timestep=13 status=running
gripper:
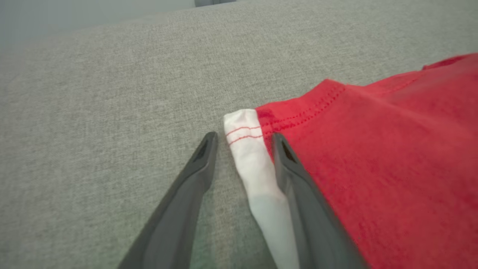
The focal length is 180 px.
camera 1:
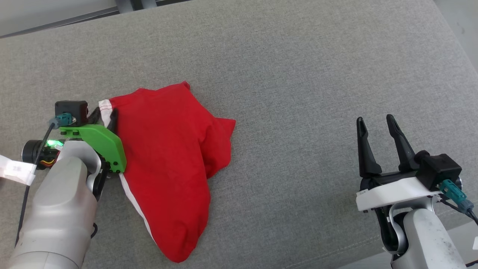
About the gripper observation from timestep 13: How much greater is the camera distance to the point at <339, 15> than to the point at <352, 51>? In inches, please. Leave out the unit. 1.1
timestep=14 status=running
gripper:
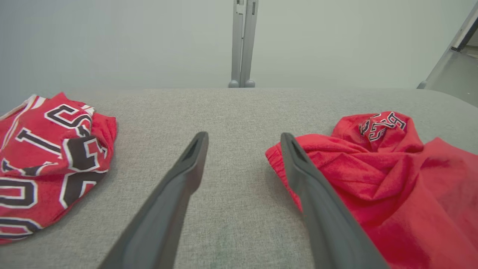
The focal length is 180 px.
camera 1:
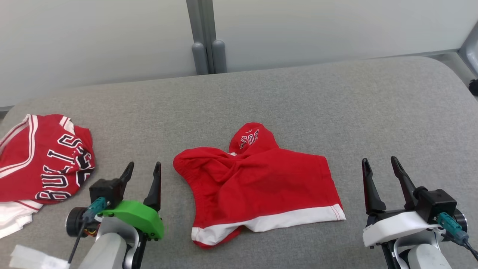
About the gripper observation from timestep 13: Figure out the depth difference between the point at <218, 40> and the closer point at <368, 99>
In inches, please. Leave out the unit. 1.5
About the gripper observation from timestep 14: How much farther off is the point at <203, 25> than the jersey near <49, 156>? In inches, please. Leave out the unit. 16.0
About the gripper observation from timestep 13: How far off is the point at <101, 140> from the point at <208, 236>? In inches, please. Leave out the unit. 3.1
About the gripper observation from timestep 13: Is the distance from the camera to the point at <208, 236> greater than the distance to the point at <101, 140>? No.
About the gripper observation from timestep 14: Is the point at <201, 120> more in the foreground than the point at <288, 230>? No.
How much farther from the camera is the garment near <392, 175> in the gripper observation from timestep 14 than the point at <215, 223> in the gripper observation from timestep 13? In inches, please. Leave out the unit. 2.8
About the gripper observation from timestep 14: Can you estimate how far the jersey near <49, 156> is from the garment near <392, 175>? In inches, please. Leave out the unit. 12.1
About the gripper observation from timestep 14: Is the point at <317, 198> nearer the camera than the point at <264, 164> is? Yes.
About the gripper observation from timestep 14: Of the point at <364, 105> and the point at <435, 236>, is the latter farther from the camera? No.
